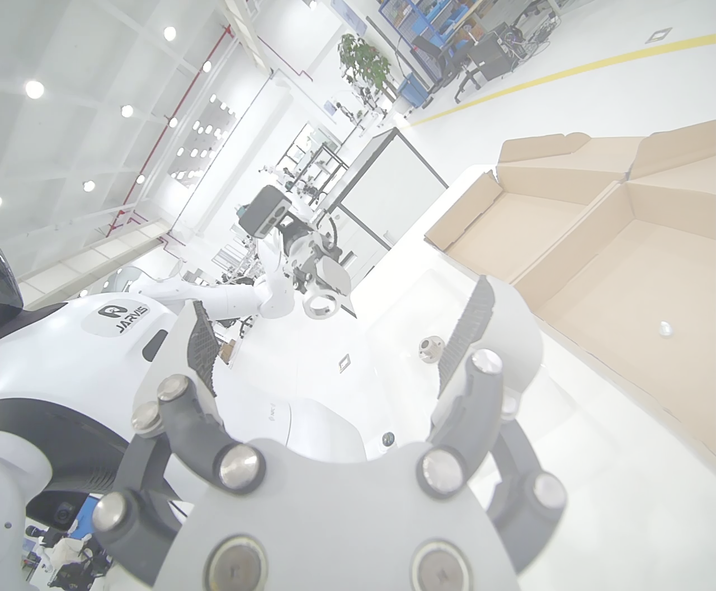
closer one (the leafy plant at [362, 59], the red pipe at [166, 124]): leafy plant
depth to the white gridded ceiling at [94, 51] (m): 3.1
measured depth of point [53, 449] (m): 0.3
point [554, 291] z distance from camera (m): 0.4
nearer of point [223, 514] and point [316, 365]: point [223, 514]
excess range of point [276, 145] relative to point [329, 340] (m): 3.0
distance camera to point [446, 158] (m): 2.8
